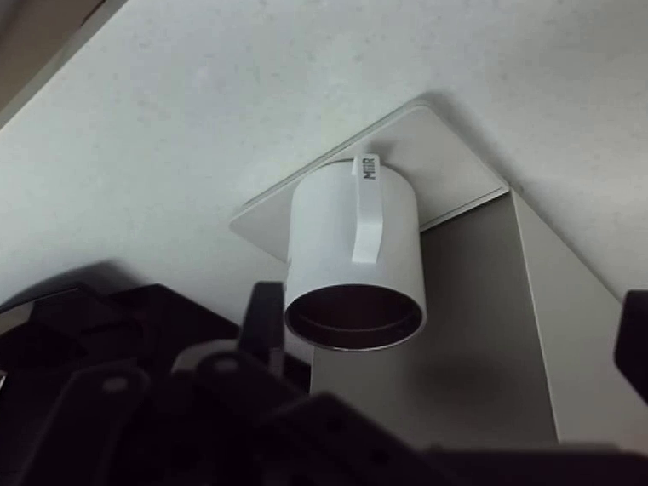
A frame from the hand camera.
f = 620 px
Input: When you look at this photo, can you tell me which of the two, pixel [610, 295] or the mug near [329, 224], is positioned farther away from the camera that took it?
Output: Pixel [610, 295]
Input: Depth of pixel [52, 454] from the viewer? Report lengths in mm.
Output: 92mm
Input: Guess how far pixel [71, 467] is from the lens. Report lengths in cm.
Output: 8.9cm
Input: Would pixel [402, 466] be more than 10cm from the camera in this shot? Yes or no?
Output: No
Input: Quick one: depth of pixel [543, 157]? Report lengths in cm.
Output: 41.8cm
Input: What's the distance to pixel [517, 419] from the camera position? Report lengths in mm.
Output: 336mm
